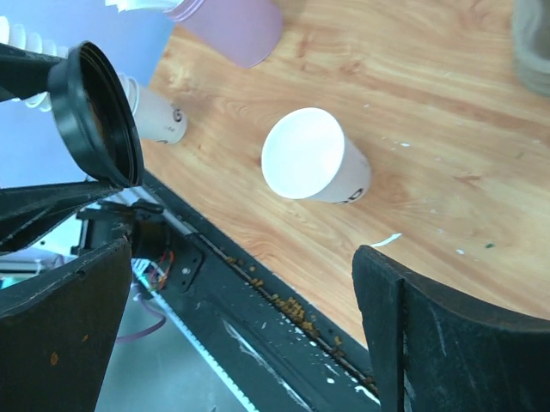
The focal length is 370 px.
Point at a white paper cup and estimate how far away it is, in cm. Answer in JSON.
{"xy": [316, 167], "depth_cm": 34.8}
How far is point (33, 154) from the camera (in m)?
0.712
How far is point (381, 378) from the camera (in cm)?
11.3
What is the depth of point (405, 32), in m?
0.423
